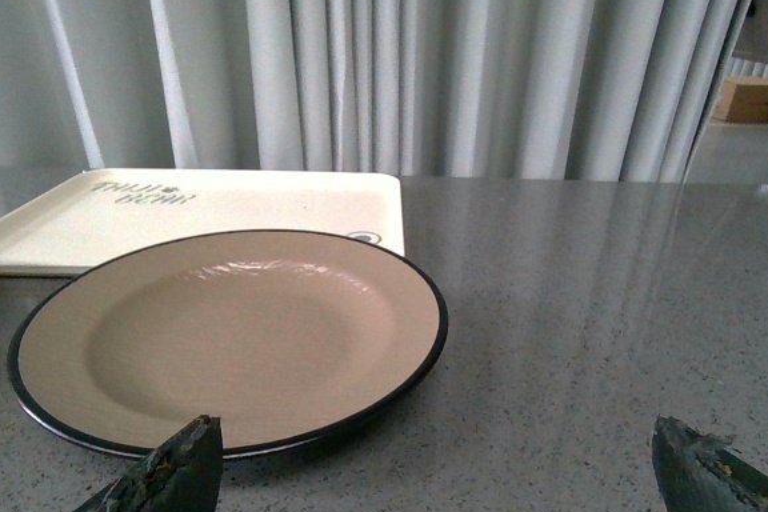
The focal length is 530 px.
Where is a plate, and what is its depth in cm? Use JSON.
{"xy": [283, 334], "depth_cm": 33.4}
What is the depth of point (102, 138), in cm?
67.4
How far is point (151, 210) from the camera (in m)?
0.57
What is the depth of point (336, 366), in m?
0.30
